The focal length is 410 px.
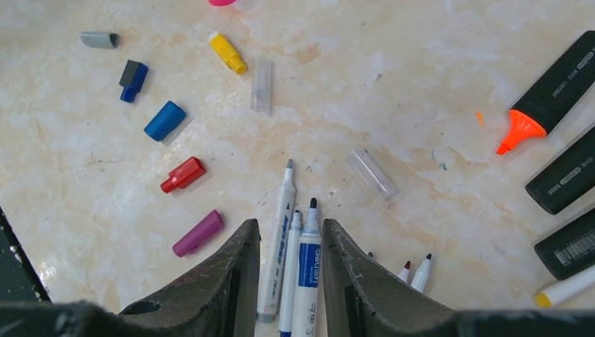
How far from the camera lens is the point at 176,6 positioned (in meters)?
0.348

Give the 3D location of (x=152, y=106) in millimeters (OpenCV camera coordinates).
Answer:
(-117, -50, 334)

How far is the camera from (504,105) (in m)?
0.272

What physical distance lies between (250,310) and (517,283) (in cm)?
20.3

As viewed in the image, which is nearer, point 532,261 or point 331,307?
point 331,307

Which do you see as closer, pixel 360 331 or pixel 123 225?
pixel 360 331

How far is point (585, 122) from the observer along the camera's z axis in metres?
0.259

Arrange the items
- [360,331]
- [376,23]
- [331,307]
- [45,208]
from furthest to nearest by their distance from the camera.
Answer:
[45,208] → [376,23] → [331,307] → [360,331]

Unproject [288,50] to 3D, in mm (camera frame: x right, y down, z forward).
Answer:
(-7, -91, 316)

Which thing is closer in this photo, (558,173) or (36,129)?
(558,173)

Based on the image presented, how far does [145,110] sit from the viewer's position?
1.097 ft

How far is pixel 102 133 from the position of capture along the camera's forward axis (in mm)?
339

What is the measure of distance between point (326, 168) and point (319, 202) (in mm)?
25

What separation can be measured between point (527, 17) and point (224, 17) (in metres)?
0.226

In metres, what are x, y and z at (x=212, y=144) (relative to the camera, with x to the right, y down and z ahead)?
(-0.065, -0.018, 0.314)

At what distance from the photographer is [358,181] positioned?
28.4 centimetres

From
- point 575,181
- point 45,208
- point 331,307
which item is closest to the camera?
point 331,307

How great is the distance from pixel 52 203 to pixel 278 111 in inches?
7.98

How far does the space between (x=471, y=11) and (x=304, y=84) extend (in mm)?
130

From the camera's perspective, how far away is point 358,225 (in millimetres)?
277

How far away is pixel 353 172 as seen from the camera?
28.6 centimetres

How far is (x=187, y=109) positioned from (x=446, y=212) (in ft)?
0.683

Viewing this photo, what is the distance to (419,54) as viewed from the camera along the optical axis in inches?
11.51
